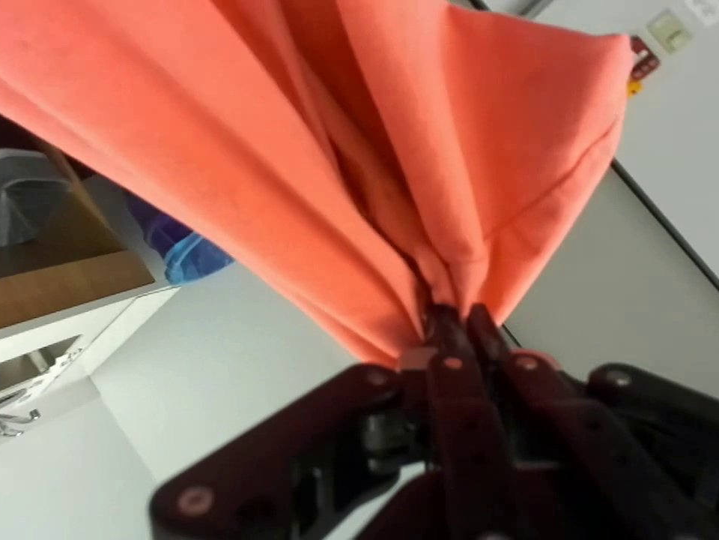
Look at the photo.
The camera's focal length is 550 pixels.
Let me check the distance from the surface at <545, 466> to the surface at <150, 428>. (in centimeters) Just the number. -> 224
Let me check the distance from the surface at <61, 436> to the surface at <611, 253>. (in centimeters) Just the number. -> 201
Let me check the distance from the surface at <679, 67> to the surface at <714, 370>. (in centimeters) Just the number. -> 94
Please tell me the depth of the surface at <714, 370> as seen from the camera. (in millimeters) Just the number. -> 1726
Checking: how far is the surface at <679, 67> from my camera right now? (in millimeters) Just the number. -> 1685
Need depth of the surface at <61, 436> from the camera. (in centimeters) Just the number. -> 195
